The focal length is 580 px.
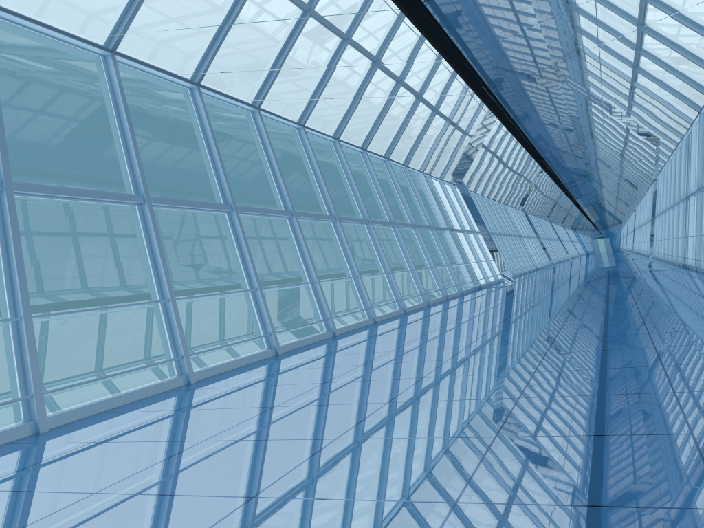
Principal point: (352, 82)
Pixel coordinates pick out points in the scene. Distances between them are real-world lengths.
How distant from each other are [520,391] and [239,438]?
2.07 metres

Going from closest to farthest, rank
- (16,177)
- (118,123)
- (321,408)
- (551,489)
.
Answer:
(551,489)
(321,408)
(118,123)
(16,177)

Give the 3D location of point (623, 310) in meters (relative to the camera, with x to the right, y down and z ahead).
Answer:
(4.16, 3.49, 8.91)

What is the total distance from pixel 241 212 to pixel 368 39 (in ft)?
13.7

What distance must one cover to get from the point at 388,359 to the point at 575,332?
2352 millimetres

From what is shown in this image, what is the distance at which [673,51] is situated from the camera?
34.8ft

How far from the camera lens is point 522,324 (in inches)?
338

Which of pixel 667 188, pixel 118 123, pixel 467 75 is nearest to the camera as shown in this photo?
pixel 118 123

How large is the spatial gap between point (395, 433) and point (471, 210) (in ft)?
64.3

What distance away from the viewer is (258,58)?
839cm

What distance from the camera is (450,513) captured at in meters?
2.38

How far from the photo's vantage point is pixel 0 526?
9.32 ft

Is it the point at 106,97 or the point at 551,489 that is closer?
the point at 551,489

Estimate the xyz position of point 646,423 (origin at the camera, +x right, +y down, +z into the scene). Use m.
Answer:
(1.64, 1.90, 3.25)

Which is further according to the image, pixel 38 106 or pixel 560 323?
pixel 38 106

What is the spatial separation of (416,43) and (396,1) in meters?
1.24

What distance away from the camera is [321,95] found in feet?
34.3

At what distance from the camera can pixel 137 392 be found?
6039mm

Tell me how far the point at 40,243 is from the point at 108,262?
741 centimetres

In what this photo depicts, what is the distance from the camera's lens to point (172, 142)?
46740 mm

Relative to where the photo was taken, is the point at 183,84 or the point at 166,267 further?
the point at 183,84

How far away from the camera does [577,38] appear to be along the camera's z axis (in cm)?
847

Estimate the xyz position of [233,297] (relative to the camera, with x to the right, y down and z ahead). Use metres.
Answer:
(-7.81, 14.14, 38.33)
